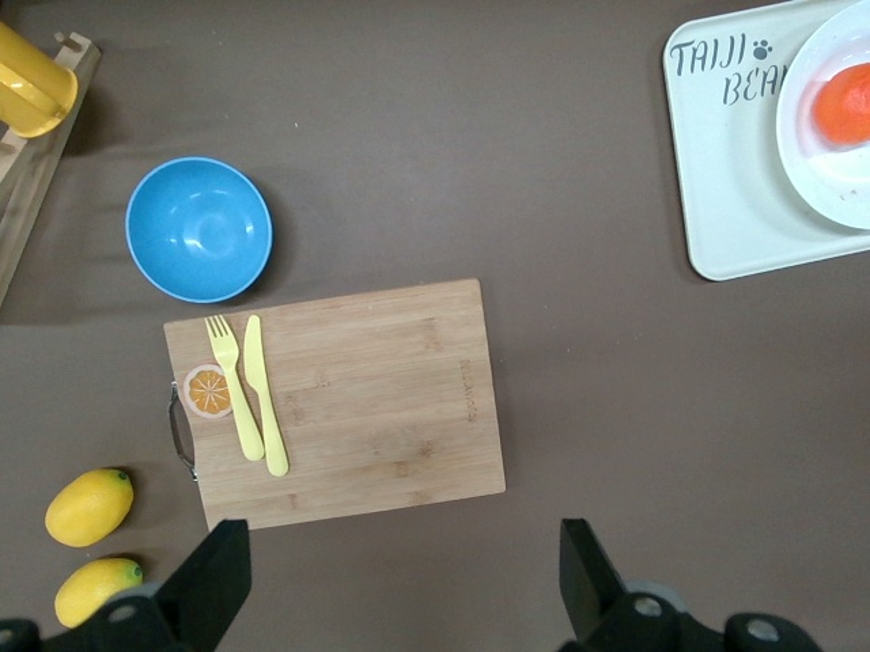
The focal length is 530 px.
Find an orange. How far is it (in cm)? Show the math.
Location: (843, 105)
Edge pixels: (840, 71), (840, 146)
Size in the image = 146 - 71 = 75 px
True size: about 7.3 cm
Depth = focal length * true size / size in the image = 530 * 7.3 / 75 = 51.6 cm
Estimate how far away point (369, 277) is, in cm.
55.6
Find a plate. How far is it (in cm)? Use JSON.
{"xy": [828, 188], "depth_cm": 56.5}
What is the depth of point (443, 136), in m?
0.54
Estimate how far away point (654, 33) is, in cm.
53.7
